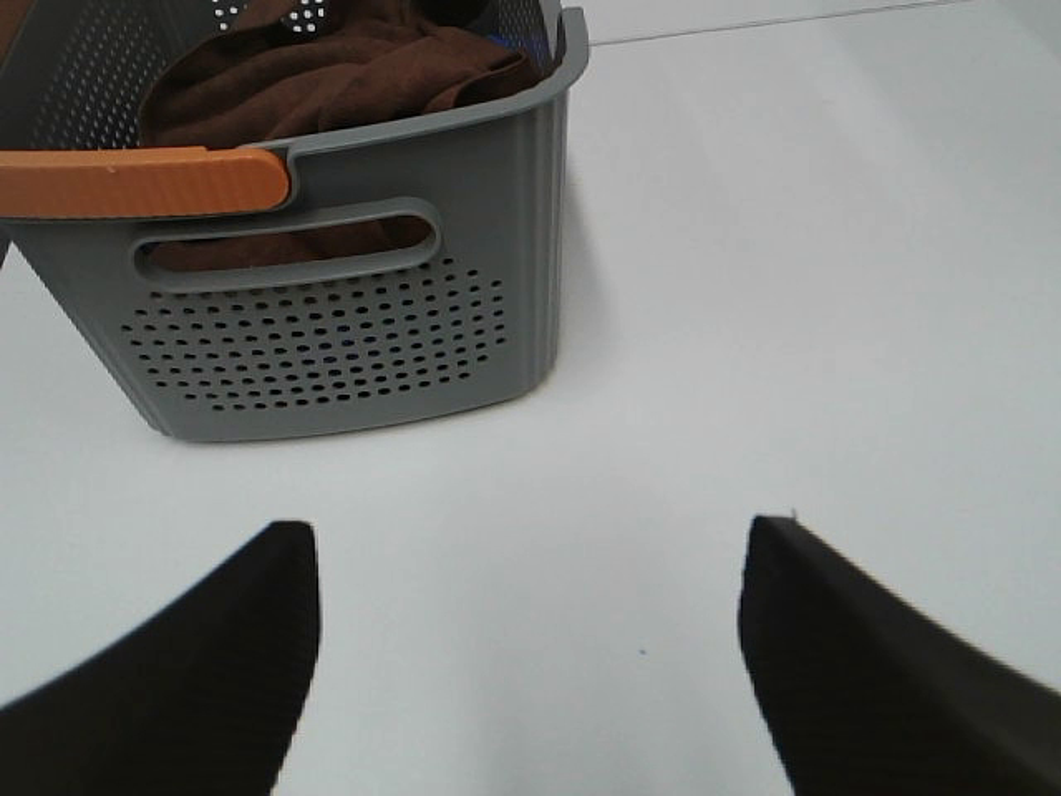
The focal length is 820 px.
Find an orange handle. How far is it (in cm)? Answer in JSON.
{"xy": [150, 179], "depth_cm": 29.1}
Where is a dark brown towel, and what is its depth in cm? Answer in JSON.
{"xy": [332, 83], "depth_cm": 41.8}
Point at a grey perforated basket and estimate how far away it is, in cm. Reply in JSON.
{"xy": [332, 332], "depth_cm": 37.5}
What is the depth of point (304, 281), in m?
0.343
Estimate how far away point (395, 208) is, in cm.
32.0
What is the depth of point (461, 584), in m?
0.387
